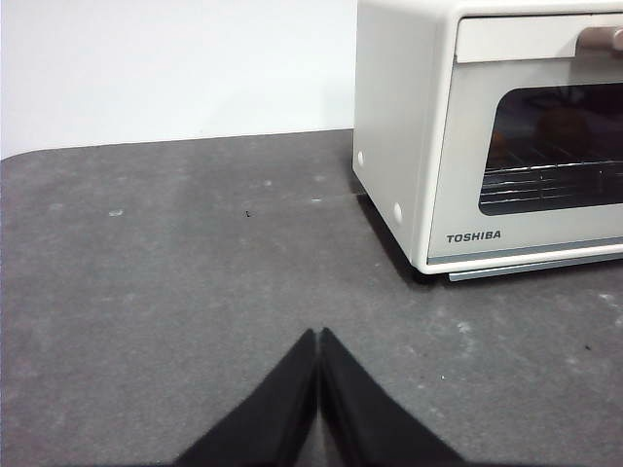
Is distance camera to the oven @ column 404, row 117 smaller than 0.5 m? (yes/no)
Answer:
yes
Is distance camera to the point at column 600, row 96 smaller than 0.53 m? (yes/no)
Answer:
yes
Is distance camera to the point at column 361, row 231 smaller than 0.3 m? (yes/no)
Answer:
no
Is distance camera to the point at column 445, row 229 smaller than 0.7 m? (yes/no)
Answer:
yes
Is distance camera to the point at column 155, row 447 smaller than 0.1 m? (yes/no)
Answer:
no
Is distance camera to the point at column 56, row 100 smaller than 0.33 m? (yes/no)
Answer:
no
